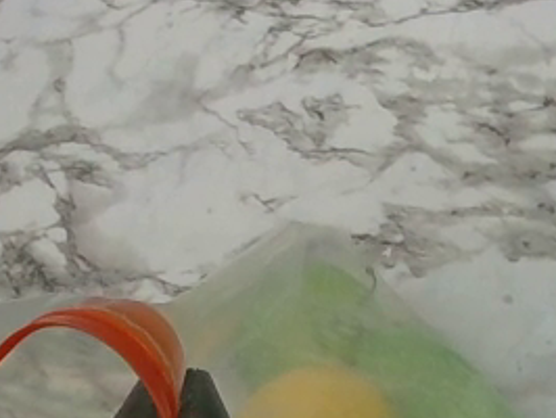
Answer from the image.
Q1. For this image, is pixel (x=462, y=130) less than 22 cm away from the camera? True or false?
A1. False.

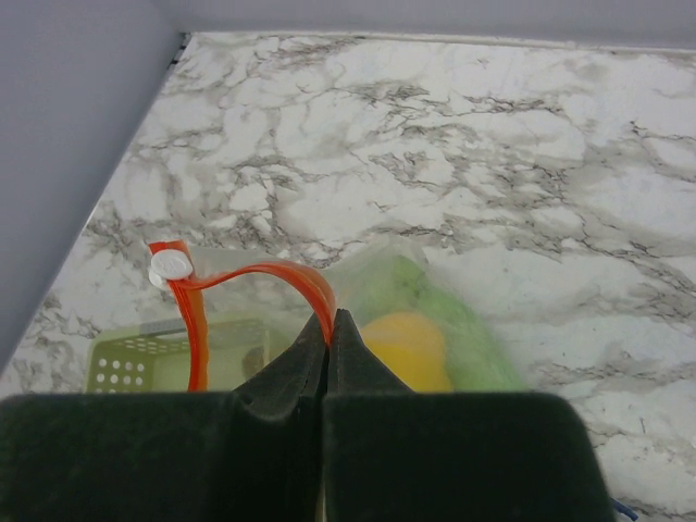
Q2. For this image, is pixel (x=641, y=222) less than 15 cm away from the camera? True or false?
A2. False.

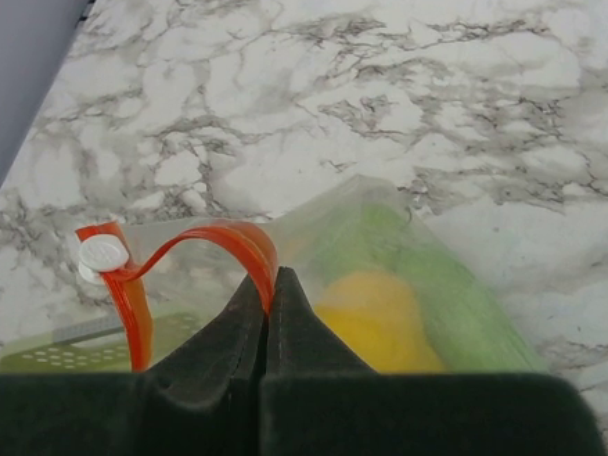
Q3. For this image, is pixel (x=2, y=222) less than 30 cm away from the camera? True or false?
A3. False.

